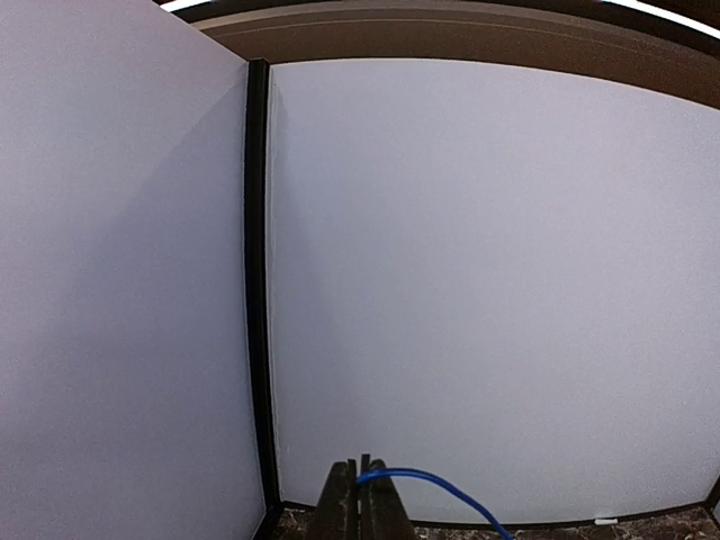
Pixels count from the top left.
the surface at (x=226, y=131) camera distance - 56.3 centimeters
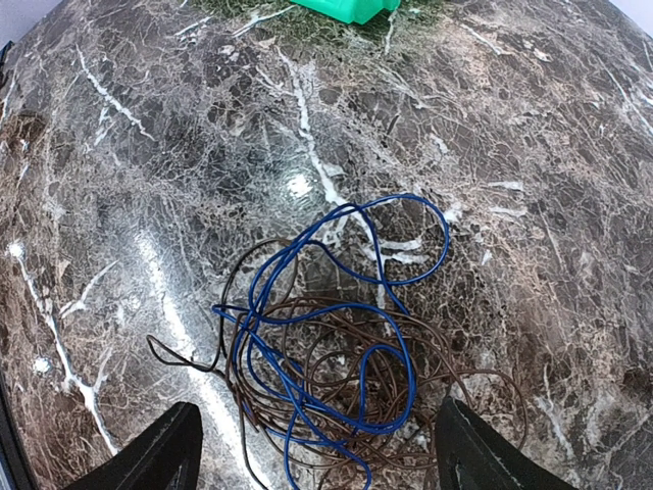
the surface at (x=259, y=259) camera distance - 19.9 centimeters
